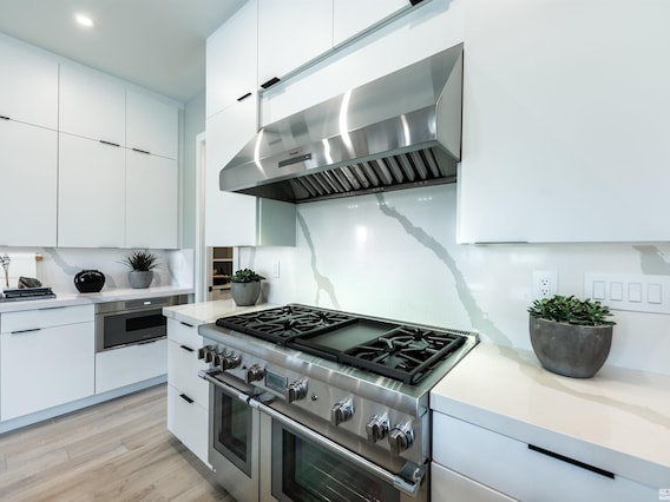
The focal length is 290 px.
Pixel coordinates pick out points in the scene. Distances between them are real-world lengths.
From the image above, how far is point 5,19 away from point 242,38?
1.86m

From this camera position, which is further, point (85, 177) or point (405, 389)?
point (85, 177)

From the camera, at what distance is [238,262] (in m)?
2.36

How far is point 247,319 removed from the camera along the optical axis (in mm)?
1531

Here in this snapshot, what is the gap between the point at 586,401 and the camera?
0.76 meters

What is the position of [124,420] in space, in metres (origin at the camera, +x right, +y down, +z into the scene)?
(-1.67, 1.34, 2.27)

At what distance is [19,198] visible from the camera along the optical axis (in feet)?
7.54

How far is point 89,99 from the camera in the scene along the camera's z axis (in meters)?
2.65

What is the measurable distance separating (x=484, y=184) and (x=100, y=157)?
3314 mm

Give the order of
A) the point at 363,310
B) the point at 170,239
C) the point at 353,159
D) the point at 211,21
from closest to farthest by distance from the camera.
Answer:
the point at 353,159
the point at 363,310
the point at 211,21
the point at 170,239

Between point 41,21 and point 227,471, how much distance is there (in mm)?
3328

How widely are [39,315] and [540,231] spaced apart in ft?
10.5

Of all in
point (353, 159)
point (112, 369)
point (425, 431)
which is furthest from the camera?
point (112, 369)

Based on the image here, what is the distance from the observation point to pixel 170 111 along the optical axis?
10.5 feet

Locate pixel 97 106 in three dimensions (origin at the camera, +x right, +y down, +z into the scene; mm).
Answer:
(-2252, -1369, 2702)

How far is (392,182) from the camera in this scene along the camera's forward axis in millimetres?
1487

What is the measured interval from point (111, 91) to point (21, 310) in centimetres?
212

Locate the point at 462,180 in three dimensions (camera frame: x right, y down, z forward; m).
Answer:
(0.45, -0.25, 1.03)

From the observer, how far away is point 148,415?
7.70 ft

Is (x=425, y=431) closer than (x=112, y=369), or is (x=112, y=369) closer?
(x=425, y=431)

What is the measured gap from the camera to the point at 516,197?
3.05 feet

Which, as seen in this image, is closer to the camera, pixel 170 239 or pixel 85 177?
pixel 85 177

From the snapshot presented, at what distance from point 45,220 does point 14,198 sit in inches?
9.6
